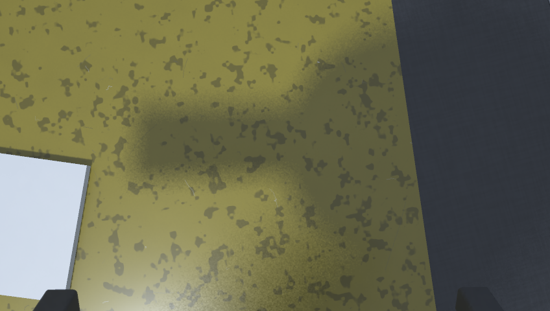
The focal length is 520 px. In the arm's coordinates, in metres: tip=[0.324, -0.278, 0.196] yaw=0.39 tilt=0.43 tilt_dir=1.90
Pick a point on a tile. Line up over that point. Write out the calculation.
Tile: pixel (39, 223)
Spot straight below the gripper: (260, 258)
Gap right in the image ≈ -0.101 m
Gap up in the image ≈ 0.017 m
Image right, in the arm's axes = (cos(yaw), sin(yaw)) = (cos(0.39), sin(0.39)) = (0.925, 0.380)
Image up, in the arm's axes = (-sin(yaw), cos(yaw)) = (-0.380, 0.925)
Move = gap right × image right + gap up × image up = -0.101 × (0.925, 0.380) + 0.017 × (-0.380, 0.925) = (-0.100, -0.023) m
Target = tip + move = (0.324, -0.278) + (-0.100, -0.023) = (0.224, -0.301) m
Length of the move = √((-0.100)² + (-0.023)²) = 0.103 m
Lined up before moving (within 0.02 m)? 0.103 ≥ 0.02, so no
